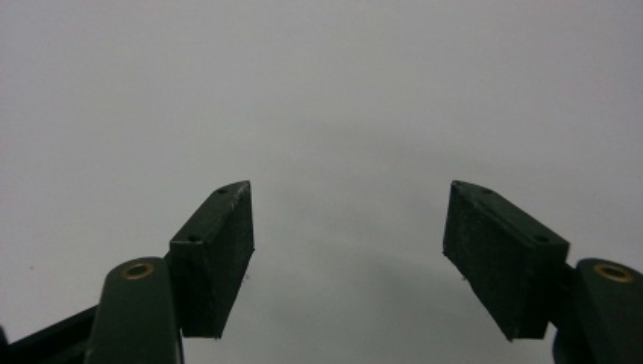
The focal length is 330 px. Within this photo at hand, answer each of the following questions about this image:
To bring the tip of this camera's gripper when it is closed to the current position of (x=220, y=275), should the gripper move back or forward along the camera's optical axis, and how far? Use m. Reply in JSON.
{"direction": "back", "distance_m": 0.042}

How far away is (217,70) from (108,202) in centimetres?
9.7

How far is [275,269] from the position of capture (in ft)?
0.415

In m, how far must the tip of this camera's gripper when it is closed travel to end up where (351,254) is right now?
0.028

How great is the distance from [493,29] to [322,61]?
0.122 meters

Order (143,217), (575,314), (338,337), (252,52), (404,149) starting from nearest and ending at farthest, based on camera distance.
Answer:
(575,314)
(338,337)
(143,217)
(404,149)
(252,52)

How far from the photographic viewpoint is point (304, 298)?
120 millimetres

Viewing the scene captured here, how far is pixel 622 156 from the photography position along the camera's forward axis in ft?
0.522

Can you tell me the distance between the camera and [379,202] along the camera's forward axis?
0.143 m

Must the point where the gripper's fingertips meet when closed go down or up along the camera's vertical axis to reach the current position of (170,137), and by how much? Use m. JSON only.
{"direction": "up", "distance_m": 0.029}

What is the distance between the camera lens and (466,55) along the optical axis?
8.08 inches

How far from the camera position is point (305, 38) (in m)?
0.214

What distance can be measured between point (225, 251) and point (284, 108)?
117mm

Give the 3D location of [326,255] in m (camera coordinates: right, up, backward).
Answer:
(0.002, -0.029, -0.129)

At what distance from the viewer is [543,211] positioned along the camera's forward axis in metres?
0.141

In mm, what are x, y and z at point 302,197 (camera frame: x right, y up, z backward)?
(-8, -7, -144)

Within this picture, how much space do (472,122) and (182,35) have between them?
18.8cm

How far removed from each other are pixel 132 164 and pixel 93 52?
0.344 ft

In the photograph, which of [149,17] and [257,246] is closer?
[257,246]

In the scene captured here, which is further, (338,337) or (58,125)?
(58,125)

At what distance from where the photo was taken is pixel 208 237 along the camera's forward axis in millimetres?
66

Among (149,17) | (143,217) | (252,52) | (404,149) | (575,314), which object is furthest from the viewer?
(149,17)

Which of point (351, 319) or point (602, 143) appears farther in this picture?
point (602, 143)

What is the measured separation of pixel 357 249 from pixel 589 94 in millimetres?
165

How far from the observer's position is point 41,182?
0.149m

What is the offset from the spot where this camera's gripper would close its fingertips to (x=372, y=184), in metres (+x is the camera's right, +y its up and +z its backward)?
(0.014, 0.005, -0.036)

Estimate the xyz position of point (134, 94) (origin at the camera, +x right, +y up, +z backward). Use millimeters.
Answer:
(-104, 48, -183)
